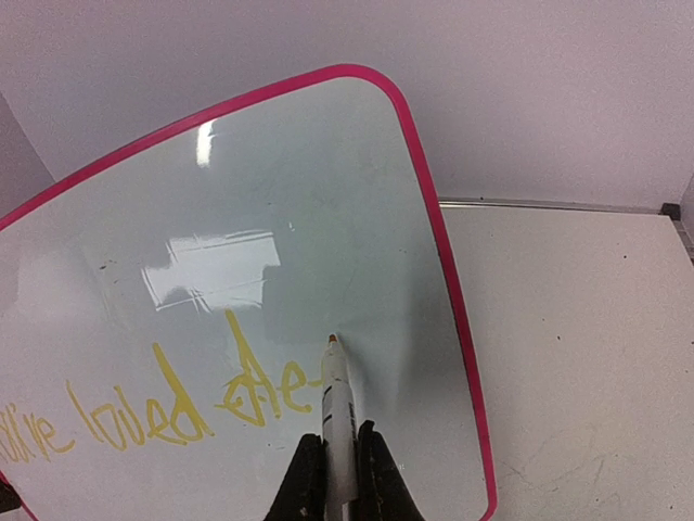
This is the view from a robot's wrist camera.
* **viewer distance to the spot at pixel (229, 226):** 15 centimetres
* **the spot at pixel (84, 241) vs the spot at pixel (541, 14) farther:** the spot at pixel (541, 14)
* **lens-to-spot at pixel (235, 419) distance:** 17 centimetres
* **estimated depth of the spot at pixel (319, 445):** 8 centimetres
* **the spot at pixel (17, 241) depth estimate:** 14 centimetres
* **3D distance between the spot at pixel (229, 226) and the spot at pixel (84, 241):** 7 centimetres
